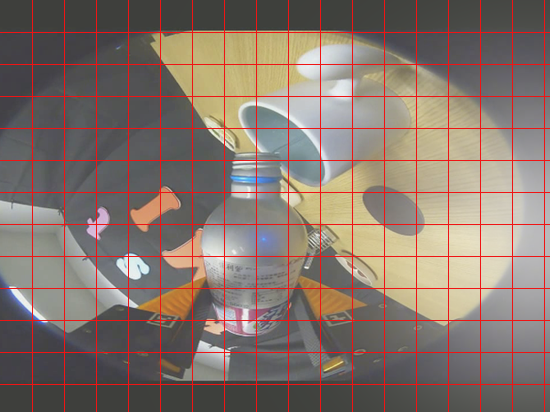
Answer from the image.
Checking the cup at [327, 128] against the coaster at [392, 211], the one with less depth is the cup.
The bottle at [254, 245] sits 0.090 m from the camera.
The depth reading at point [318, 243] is 0.603 m.
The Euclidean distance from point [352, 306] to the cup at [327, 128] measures 0.119 m.
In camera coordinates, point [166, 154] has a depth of 0.716 m.
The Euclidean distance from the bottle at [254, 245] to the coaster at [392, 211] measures 0.239 m.
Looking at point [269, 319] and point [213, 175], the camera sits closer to point [269, 319].
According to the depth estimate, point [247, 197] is 0.101 m from the camera.
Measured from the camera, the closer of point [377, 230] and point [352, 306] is point [352, 306].
